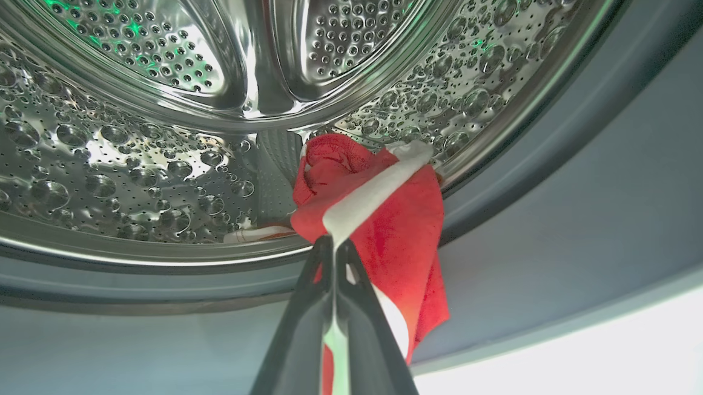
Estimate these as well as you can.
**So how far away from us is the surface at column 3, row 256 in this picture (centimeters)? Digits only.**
13.6

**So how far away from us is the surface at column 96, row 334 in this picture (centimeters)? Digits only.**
13.9

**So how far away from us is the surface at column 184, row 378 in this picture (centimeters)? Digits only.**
14.1

